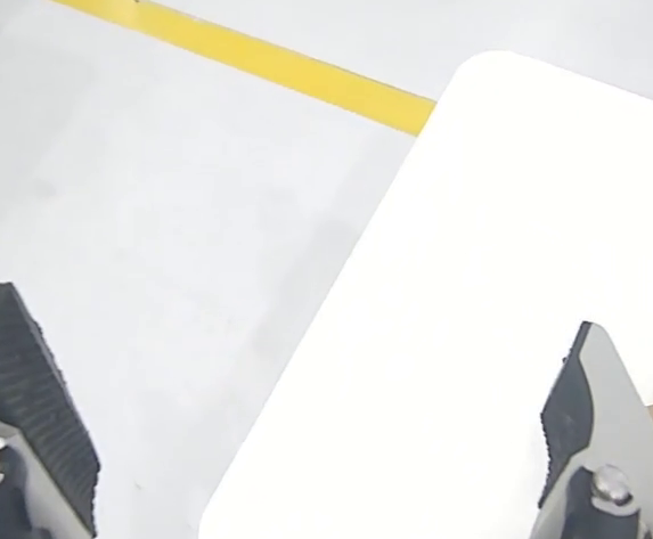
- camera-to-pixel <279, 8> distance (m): 1.45
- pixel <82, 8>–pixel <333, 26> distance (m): 0.73
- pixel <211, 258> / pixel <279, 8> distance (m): 0.71
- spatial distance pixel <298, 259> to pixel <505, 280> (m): 0.73
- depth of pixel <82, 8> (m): 1.54
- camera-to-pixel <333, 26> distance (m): 1.41
